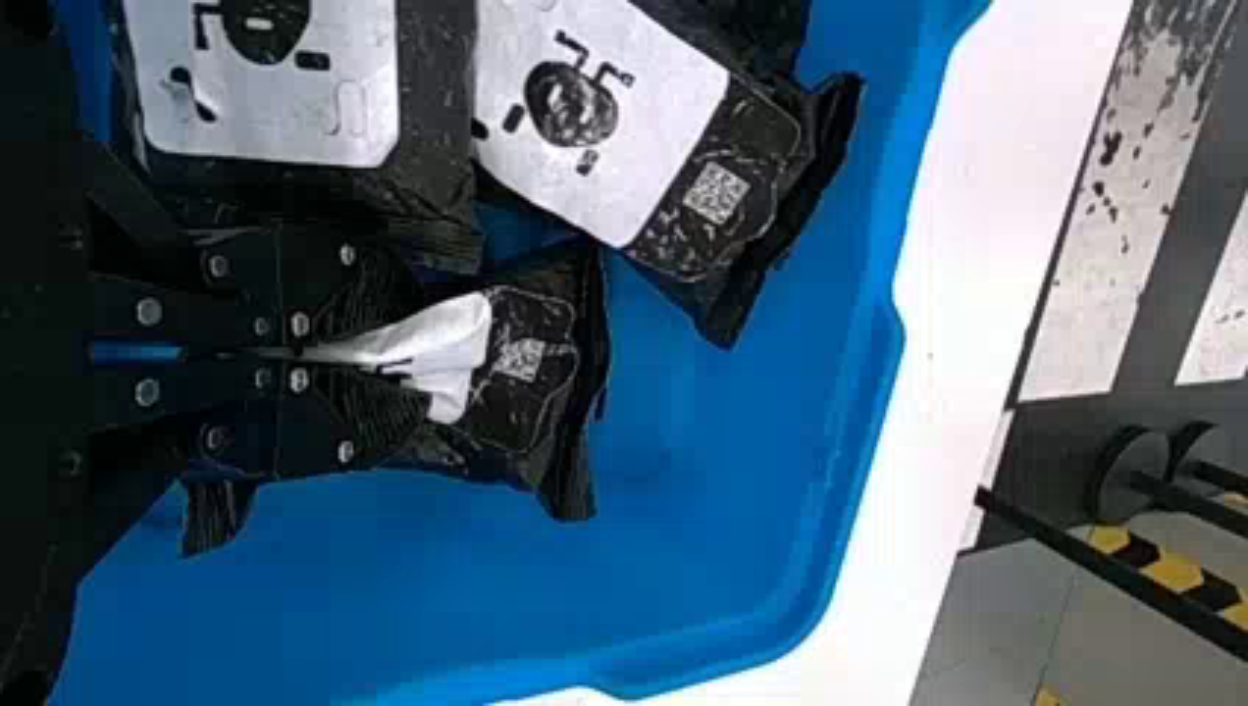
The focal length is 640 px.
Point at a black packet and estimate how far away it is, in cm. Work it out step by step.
Location: (569, 154)
Edge pixels: (481, 32), (804, 221)
Apparent size = √((804 − 481)² + (221 − 32)²) = 374 px
Real size ≈ 10.1 cm
Depth = focal length × real size ÷ apparent size = 640 × 10.1 ÷ 374 = 17.3 cm
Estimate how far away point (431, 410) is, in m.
0.170
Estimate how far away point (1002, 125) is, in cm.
28.2
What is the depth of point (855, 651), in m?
0.358
